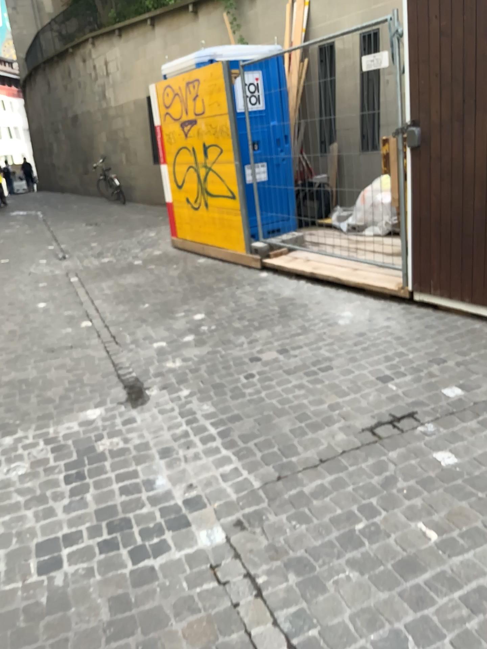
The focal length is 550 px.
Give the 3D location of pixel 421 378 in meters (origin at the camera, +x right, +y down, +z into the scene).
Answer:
(1.02, 0.35, 3.12)

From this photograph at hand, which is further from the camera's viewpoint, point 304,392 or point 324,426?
point 304,392

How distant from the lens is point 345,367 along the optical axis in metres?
3.38

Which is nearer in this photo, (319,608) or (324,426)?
(319,608)

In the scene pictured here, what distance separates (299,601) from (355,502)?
52 centimetres

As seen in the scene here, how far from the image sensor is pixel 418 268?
13.7 feet

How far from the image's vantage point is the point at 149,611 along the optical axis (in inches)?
71.7

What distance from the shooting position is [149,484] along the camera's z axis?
2.49m

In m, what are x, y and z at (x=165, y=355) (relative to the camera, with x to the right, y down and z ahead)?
(-0.56, 0.27, 3.93)

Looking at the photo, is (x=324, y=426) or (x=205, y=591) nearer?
(x=205, y=591)

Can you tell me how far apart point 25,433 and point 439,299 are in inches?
118

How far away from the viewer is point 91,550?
2.11 metres

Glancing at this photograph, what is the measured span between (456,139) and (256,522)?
2.76m

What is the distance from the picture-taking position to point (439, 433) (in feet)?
8.46

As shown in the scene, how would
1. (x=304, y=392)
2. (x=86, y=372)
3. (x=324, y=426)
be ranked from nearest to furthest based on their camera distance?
(x=324, y=426) < (x=304, y=392) < (x=86, y=372)

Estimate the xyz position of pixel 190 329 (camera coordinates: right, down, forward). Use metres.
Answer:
(-0.42, 0.10, 4.34)

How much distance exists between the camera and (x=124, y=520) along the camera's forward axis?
227 cm

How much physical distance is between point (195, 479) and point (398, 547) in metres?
0.94

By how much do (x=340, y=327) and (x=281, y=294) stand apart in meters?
1.00

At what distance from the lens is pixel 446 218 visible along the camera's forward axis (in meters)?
3.79

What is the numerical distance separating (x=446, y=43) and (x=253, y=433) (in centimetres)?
273

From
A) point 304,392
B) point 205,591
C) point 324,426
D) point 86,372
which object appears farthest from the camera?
point 86,372

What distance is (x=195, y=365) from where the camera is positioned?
3.70 m
